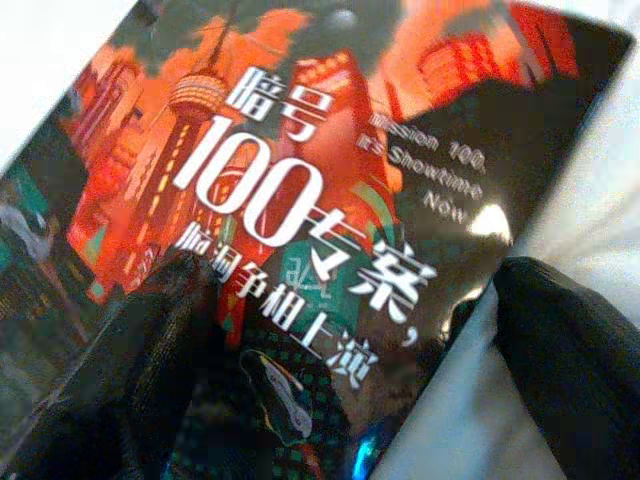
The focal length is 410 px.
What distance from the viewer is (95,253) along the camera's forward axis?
118 millimetres

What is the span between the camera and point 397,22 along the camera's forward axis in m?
0.10

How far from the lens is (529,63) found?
0.297ft

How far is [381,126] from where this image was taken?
3.89 inches

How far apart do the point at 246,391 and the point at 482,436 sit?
0.173 ft

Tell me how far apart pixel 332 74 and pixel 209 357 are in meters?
0.08

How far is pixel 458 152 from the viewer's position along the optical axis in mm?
91

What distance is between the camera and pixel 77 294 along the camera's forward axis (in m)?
0.12

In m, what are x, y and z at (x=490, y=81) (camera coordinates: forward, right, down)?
(0.093, 0.039, -0.036)

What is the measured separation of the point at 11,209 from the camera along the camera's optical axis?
128 millimetres

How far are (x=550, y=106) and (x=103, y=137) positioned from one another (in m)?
0.12

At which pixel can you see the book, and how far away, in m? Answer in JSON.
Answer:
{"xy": [299, 230], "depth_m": 0.098}

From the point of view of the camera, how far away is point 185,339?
0.248 ft

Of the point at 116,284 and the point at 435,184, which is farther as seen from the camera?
the point at 116,284

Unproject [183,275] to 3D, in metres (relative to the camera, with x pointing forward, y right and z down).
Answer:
(0.083, -0.028, 0.007)

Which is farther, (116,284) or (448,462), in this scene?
(116,284)

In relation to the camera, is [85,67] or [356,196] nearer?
[356,196]

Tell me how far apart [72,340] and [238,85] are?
0.09 metres
